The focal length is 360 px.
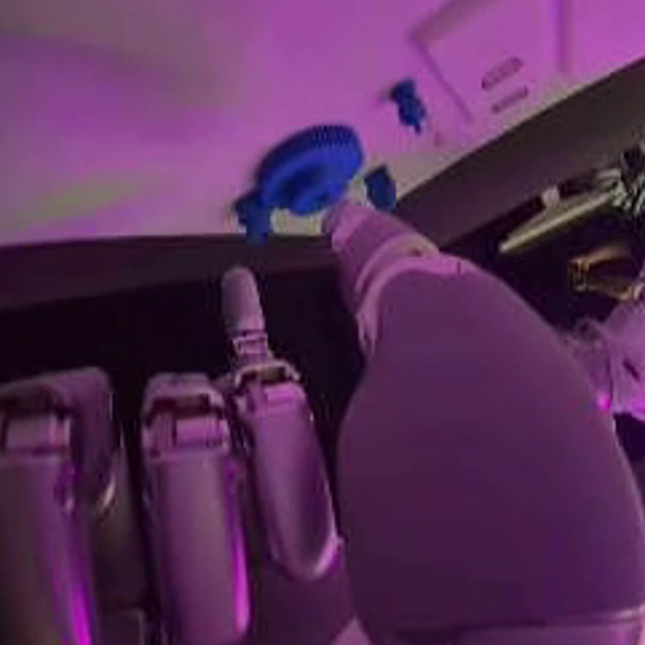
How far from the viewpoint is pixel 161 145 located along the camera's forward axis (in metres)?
0.136

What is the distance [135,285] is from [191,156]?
155mm

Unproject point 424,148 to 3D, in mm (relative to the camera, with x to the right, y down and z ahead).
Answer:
(71, -100, 240)

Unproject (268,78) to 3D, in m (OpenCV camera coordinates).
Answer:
(-0.021, -0.075, 0.128)

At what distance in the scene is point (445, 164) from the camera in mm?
285

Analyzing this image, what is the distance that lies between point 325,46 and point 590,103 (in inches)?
10.54

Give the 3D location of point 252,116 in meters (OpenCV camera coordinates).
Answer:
(-0.030, -0.071, 0.145)

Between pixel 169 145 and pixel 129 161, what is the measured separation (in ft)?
0.059

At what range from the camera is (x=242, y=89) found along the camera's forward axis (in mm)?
127

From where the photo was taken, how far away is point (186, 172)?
16.2cm

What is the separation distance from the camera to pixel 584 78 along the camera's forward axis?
0.191m

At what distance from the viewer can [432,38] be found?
0.414 feet

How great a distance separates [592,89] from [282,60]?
0.856ft

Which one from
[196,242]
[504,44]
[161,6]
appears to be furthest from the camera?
[196,242]

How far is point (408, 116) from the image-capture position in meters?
0.164

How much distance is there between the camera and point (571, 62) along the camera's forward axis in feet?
0.534

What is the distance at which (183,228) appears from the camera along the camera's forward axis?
0.213 meters

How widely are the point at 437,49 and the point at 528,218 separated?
67.35 inches

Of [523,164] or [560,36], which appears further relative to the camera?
[523,164]

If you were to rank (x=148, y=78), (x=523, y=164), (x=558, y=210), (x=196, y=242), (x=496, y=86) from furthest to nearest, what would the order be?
(x=558, y=210) > (x=523, y=164) > (x=196, y=242) > (x=496, y=86) > (x=148, y=78)

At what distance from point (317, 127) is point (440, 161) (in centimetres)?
14.6

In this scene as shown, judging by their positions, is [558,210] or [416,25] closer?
[416,25]

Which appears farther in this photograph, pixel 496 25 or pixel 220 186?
pixel 220 186
